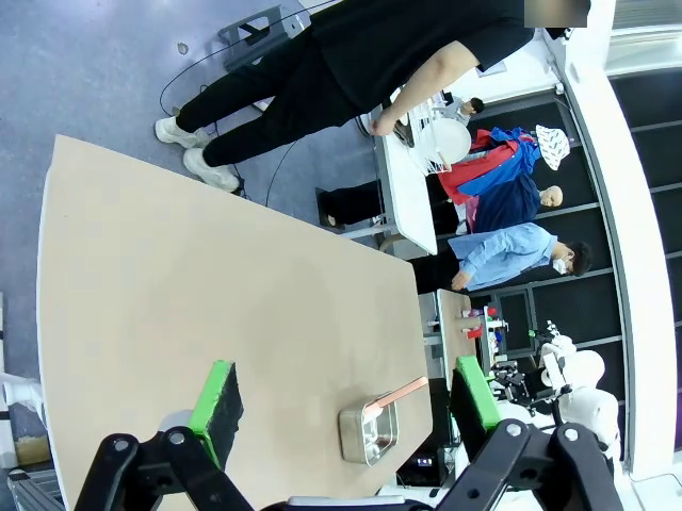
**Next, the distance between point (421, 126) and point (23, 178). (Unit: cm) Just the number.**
166.5

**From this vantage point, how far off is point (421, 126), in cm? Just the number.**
175.6

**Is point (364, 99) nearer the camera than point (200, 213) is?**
no

